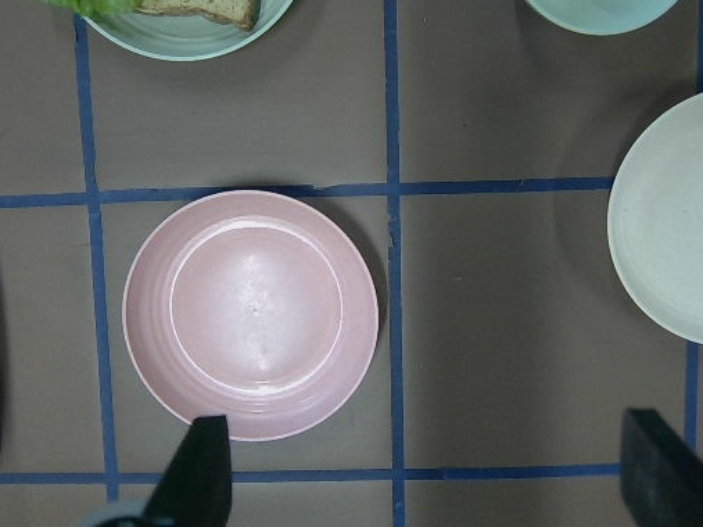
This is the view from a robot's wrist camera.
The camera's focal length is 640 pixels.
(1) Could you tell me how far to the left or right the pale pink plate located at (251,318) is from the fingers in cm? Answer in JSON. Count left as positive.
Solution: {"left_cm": 11.1}
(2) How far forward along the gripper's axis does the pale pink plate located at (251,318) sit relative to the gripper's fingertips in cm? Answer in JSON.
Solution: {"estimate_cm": 36.1}
